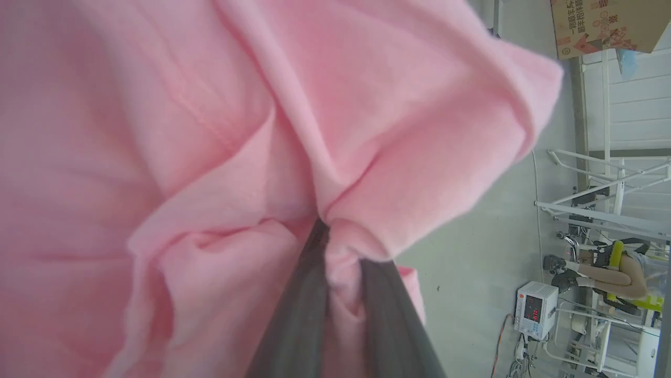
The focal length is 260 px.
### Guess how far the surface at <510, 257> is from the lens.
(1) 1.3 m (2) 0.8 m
(1)

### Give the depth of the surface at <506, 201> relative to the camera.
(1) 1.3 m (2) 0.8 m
(1)

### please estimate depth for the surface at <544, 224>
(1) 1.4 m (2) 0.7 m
(1)

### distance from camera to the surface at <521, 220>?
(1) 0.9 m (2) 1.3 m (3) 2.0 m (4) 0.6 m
(2)

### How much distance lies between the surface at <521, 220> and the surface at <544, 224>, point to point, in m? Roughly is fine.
0.2 m

